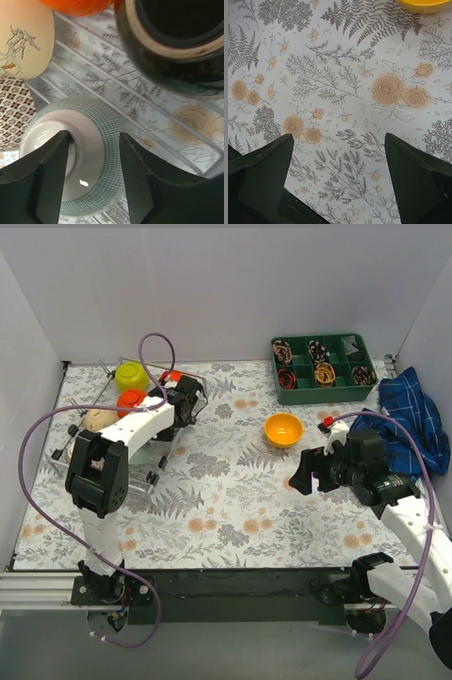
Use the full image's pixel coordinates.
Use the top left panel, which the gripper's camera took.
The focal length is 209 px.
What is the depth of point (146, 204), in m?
0.06
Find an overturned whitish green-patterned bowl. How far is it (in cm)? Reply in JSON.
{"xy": [95, 162], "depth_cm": 14.3}
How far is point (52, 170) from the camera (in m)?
0.10
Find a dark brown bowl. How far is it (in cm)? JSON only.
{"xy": [190, 30], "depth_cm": 8.2}
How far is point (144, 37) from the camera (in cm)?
9.3
